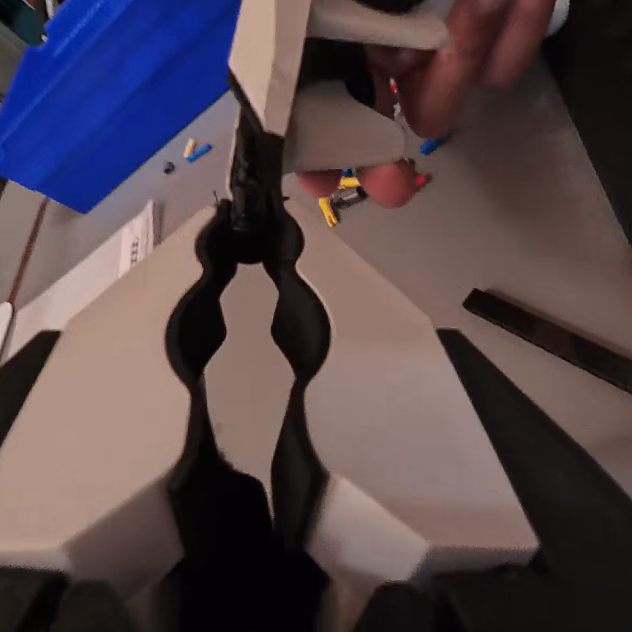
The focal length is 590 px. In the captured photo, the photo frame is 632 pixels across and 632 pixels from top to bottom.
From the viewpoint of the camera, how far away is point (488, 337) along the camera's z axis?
0.730ft

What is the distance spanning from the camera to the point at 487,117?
0.270m

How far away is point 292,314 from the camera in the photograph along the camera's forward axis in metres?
0.104

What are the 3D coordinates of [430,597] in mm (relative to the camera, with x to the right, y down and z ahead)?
(11, 29, 65)

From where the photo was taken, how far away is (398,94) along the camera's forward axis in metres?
0.225

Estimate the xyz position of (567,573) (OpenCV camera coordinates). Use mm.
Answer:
(26, 27, 68)

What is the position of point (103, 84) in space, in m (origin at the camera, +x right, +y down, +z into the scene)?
(-0.166, -0.179, 0.427)

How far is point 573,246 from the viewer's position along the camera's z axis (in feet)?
0.714

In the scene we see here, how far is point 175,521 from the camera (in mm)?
69

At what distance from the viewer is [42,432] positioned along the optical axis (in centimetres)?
7.5

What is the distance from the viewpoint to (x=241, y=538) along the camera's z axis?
228 mm

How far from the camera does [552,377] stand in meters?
0.202
